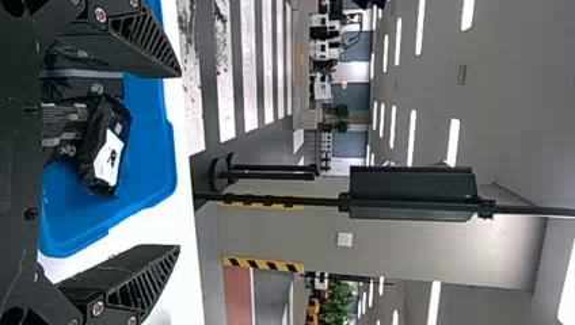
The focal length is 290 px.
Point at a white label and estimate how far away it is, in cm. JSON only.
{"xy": [106, 164], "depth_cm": 39.1}
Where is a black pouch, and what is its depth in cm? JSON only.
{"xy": [106, 137], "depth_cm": 38.9}
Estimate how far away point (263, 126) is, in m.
4.245
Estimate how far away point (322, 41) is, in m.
8.878
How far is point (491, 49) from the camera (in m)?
3.180
